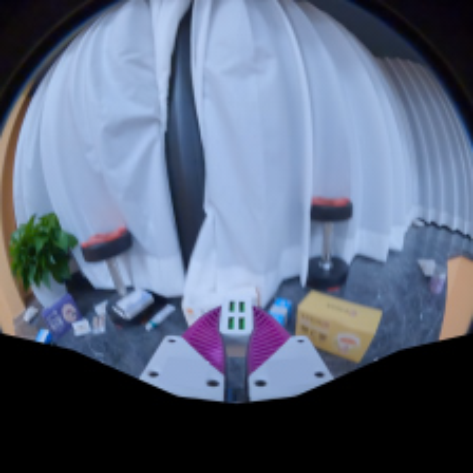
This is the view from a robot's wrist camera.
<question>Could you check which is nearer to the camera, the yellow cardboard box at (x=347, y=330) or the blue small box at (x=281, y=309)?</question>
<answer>the yellow cardboard box</answer>
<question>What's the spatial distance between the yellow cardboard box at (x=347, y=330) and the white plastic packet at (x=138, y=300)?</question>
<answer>approx. 506 millimetres</answer>
